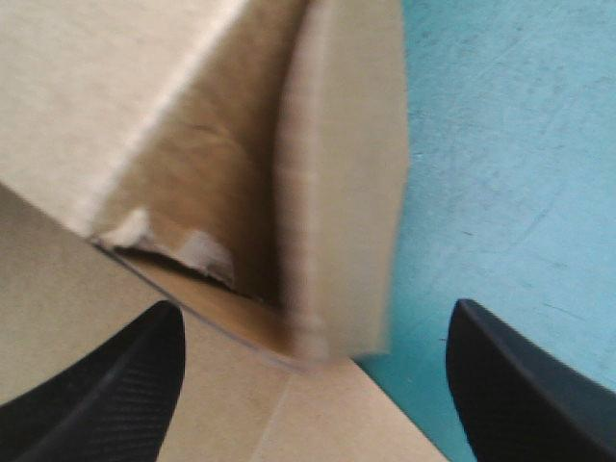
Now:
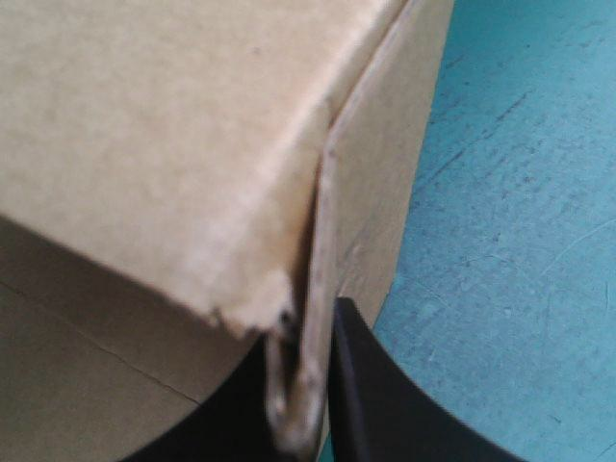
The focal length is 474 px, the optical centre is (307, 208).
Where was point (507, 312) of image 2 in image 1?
[418, 155]
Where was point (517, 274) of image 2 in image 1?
[423, 121]
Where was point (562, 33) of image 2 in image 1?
out of view
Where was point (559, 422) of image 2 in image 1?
[468, 234]
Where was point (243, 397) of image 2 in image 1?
on the gripper
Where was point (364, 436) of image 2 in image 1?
on the gripper
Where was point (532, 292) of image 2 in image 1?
[438, 133]
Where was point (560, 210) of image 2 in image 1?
[457, 54]
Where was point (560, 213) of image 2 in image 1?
[457, 56]
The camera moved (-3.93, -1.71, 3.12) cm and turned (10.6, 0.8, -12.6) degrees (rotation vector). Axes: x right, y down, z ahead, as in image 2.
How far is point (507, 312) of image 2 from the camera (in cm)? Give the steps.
Same point in image 1: (418, 155)
Lens distortion: small
Corrected for the turn = (418, 155) rotated by (-10.6, -0.8, 12.6) degrees = (410, 267)
Disparity in x = 410 - 507 = -97 px
Pixels from centre = 410 - 307 = 103 px
Depth = (focal length * move right - pixels from centre * move ahead) / disparity = (474 * (-3.93) - 103 * 3.12) / (-97) = (-1862.82 - 321.36) / (-97) = -2184.18 / (-97) = 22.5 cm
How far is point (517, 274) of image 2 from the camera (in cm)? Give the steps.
Same point in image 1: (423, 121)
Lens distortion: small
Corrected for the turn = (423, 121) rotated by (-10.6, -0.8, 12.6) degrees = (421, 235)
Disparity in x = 421 - 517 = -96 px
Pixels from centre = 421 - 307 = 114 px
Depth = (focal length * move right - pixels from centre * move ahead) / disparity = (474 * (-3.93) - 114 * 3.12) / (-96) = (-1862.82 - 355.68) / (-96) = -2218.5 / (-96) = 23.1 cm
